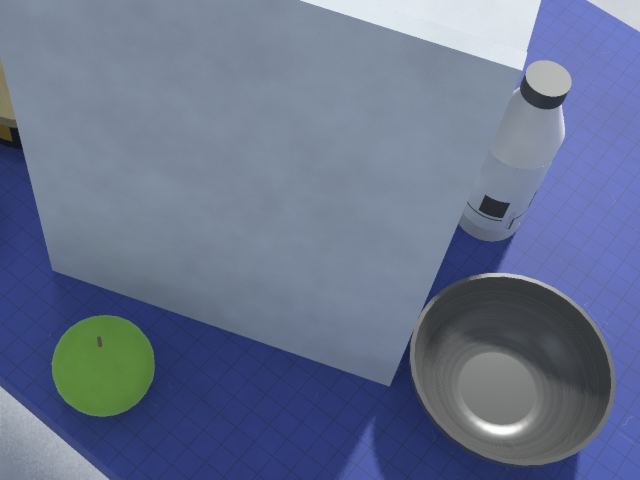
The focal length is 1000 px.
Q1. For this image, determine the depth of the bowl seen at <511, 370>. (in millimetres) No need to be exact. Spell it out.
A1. six hundred ninety-five millimetres

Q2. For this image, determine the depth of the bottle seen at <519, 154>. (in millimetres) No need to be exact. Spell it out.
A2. six hundred sixty-three millimetres

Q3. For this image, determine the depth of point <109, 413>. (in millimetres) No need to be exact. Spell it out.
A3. six hundred twenty-four millimetres

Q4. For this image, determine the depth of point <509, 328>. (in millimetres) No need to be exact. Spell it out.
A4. seven hundred six millimetres

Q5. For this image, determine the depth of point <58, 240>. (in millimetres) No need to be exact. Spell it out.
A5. six hundred sixty-two millimetres

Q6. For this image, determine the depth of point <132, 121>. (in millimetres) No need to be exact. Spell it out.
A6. five hundred twenty-three millimetres

